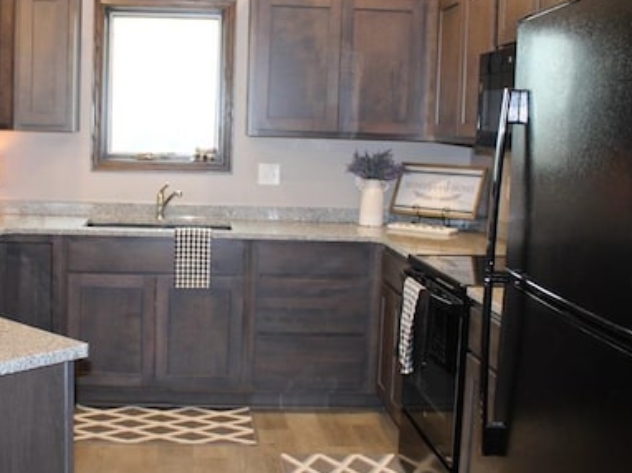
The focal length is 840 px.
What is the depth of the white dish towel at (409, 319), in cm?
326.0
